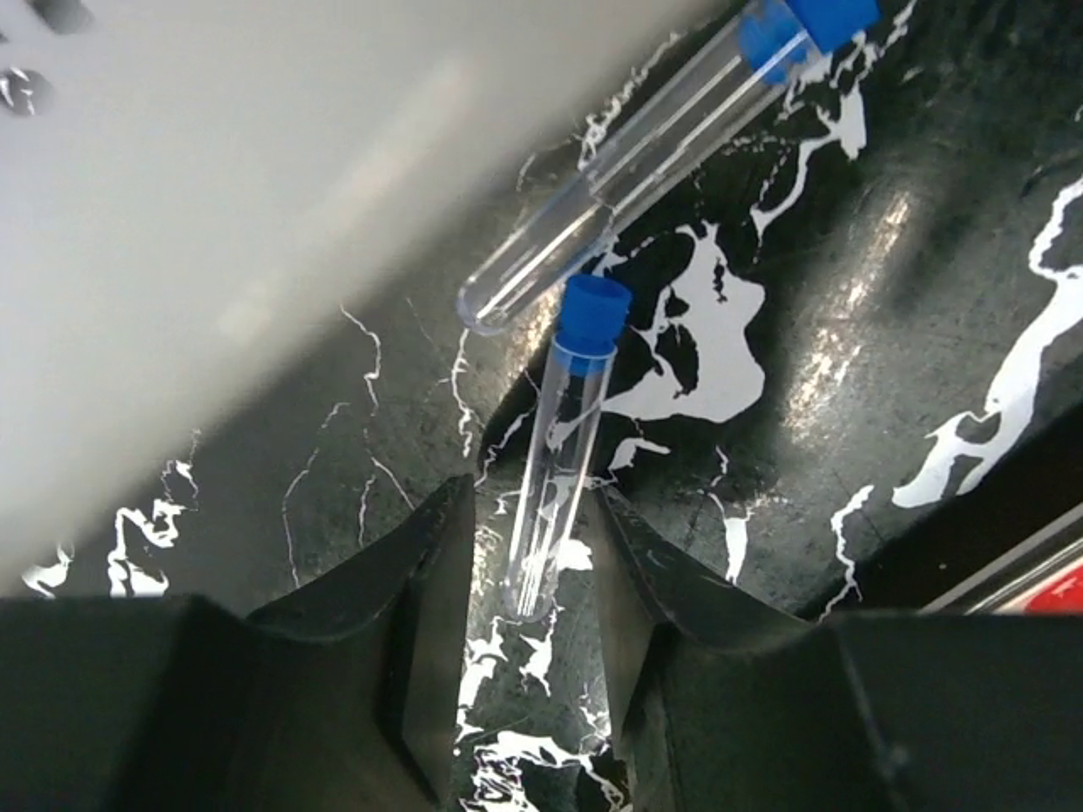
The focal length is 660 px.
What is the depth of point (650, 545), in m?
0.11
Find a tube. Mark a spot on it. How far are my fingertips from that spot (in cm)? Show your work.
Where the fingertips would meet: pixel (535, 498), depth ≈ 14.9 cm
Tube: pixel (775, 38), depth ≈ 9.8 cm
Forward = object depth - fingertip depth = 9.8 - 14.9 = -5.1 cm
Right of the fingertips ≈ 3.7 cm
Down from the fingertips ≈ -7.6 cm
Straight-line distance = √(forward² + right² + down²) = √((-5.1)² + 3.7² + (-7.6)²) = 9.9 cm
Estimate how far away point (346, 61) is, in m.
0.12
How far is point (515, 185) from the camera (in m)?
0.13
